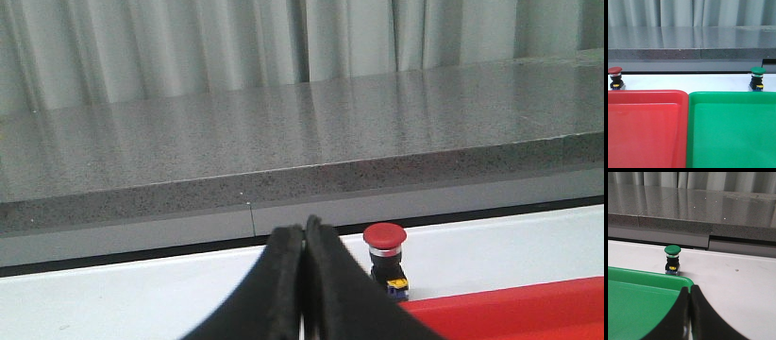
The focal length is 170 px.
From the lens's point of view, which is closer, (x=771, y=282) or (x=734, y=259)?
(x=771, y=282)

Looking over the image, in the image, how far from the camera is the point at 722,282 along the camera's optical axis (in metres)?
0.419

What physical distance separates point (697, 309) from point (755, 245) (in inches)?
19.13

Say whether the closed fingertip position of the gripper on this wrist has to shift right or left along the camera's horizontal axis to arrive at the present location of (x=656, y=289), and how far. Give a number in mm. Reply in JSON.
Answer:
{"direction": "left", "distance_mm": 80}

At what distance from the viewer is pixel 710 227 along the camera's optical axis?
50.6 cm

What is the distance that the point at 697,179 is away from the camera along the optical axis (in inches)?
41.03

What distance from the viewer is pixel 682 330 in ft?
0.219

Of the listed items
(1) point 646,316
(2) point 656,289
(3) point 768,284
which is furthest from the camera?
(3) point 768,284

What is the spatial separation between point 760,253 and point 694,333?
0.512 meters

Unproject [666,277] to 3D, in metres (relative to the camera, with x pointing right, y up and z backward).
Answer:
(-0.056, -0.047, -0.383)

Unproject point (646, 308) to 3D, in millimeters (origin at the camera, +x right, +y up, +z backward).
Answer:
(-87, -101, -334)

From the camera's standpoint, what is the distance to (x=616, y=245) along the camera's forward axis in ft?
1.852

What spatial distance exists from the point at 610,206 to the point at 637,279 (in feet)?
1.140

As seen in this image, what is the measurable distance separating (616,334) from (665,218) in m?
0.337

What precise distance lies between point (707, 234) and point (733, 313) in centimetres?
25.5

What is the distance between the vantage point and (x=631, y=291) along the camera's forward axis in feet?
1.228

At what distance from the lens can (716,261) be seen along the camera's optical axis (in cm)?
50.3

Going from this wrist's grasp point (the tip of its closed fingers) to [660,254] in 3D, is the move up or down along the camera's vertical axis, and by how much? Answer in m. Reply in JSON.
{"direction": "up", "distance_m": 0.033}

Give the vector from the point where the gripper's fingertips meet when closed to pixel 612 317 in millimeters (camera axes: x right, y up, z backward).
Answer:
(-145, -81, -196)

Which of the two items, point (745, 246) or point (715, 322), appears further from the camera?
point (745, 246)

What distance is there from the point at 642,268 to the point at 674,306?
38.7 cm

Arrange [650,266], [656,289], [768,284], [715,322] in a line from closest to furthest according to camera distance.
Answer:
[715,322], [656,289], [768,284], [650,266]

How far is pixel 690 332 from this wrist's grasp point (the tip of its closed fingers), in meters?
0.059

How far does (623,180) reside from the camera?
3.581ft

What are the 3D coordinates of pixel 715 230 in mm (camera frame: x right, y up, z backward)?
(69, 74, -509)

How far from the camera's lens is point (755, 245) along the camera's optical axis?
0.527 m

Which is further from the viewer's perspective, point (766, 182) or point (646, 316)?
point (766, 182)
